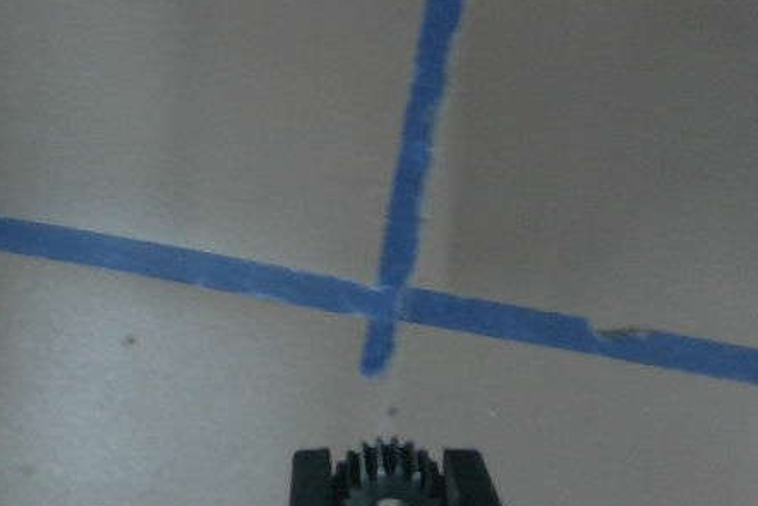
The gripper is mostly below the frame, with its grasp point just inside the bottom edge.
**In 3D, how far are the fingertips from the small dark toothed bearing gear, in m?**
0.014 meters

